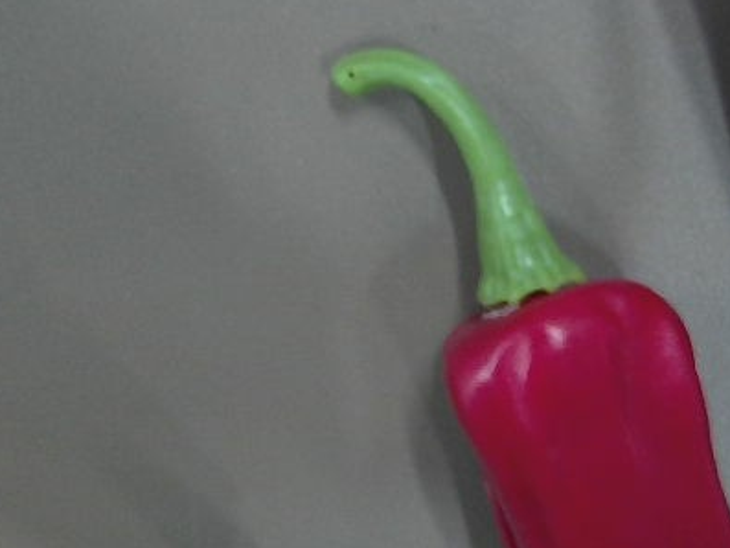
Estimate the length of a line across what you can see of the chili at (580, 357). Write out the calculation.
Actual size: about 4.0 cm
Endpoints: (451, 400), (681, 324)
Size in pixels = sqrt((681 - 451)^2 + (400 - 324)^2) = 242 px
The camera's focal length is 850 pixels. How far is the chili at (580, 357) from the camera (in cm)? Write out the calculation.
Depth = focal length * actual size / size in pixels = 850 * 4.0 / 242 = 14.0 cm
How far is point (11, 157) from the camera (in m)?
0.146
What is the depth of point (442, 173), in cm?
15.2
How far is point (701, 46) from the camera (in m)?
0.150
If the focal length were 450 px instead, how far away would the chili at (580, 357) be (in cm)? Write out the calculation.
Depth = focal length * actual size / size in pixels = 450 * 4.0 / 242 = 7.4 cm
